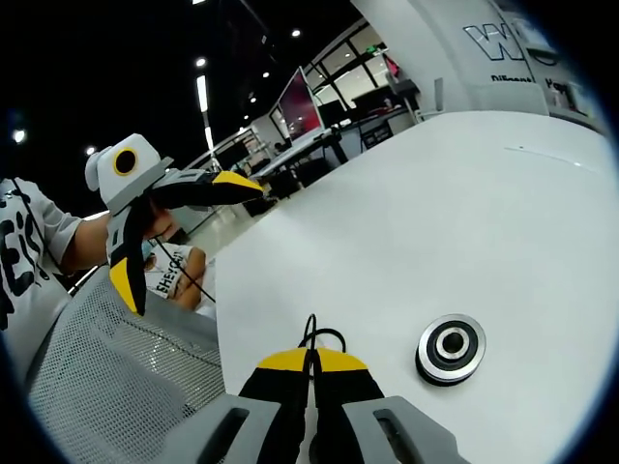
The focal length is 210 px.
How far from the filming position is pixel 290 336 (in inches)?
6.85

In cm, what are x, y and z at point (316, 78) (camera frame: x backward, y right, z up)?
(-343.9, 9.7, 377.9)

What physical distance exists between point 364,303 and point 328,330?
3.8 cm

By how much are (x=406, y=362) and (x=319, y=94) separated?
16.822ft

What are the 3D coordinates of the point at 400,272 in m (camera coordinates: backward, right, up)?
(-0.172, 0.080, -0.023)

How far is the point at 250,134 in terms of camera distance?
4.482 metres

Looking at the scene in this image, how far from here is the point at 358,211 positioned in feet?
0.993

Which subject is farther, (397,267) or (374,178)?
(374,178)

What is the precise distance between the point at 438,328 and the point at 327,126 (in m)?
0.615

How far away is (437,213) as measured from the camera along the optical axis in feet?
0.676

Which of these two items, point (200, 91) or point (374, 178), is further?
point (200, 91)

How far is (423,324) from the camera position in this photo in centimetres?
12.2

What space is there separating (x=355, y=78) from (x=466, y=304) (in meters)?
4.261

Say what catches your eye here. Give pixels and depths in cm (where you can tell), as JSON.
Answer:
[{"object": "metal wheel", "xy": [451, 348], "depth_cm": 8.3}, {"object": "rubber rings", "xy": [327, 338]}]

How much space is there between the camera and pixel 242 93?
3.243 meters

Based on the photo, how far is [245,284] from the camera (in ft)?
0.963

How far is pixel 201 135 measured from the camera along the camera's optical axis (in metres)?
3.879

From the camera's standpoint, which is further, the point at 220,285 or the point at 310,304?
the point at 220,285
